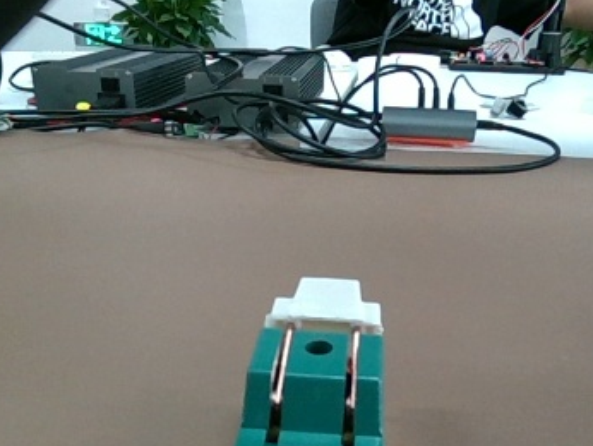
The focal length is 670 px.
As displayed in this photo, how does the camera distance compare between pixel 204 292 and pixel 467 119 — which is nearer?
pixel 204 292

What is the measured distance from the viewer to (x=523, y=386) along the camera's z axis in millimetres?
273

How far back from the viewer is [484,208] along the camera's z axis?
0.48 meters

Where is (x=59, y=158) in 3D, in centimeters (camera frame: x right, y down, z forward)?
(-20.9, -5.6, 59.5)

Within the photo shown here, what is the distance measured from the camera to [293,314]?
22.6cm

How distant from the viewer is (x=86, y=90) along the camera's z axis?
74.4 cm

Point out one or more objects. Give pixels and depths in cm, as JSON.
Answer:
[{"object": "load switch", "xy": [307, 419], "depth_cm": 19.3}]

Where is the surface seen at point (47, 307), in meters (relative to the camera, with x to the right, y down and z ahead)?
(-0.127, 0.043, 0.337)

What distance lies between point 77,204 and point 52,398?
0.24 metres

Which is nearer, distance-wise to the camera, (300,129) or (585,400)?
(585,400)

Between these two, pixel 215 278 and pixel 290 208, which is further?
pixel 290 208

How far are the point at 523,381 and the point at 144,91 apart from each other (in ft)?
1.93

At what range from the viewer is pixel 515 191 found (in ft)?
1.71

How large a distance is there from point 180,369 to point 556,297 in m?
0.20

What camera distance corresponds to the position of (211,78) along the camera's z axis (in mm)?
702

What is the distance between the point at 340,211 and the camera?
47.6 cm

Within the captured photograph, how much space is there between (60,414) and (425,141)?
0.50 m

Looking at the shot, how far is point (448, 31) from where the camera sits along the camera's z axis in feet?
5.47
